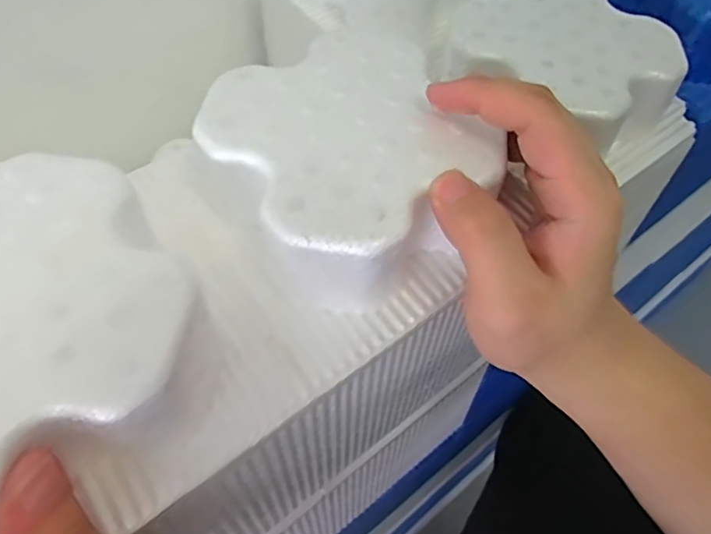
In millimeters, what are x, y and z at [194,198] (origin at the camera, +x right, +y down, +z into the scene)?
(-77, -34, 281)

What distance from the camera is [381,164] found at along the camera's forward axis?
0.753ft

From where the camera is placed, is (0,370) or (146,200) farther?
(146,200)

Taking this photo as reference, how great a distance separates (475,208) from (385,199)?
35 millimetres

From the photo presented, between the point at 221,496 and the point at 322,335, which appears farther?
the point at 221,496

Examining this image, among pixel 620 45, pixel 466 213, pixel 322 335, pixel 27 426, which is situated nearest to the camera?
pixel 27 426

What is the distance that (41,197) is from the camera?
216mm

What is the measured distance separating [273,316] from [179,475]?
0.069 metres

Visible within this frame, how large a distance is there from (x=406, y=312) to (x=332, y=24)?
0.767 feet

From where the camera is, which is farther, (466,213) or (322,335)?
(322,335)

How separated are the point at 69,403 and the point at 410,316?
13.0cm

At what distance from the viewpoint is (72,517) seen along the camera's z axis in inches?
7.24

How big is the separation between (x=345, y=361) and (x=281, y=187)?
7.5 centimetres

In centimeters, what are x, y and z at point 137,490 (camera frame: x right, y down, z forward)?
(-7.5, 7.6, 21.3)

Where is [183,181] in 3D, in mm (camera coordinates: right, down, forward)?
(-83, -43, 286)

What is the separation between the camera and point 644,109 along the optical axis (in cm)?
30.7

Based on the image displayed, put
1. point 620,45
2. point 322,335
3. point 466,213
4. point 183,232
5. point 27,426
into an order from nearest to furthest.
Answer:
point 27,426 < point 466,213 < point 322,335 < point 183,232 < point 620,45

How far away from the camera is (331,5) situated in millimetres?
394

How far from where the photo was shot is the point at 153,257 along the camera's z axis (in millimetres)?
205

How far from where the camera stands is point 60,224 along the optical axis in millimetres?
211

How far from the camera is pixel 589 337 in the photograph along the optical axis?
0.784ft

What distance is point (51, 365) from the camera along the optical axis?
18.2cm

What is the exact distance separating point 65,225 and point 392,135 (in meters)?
0.128
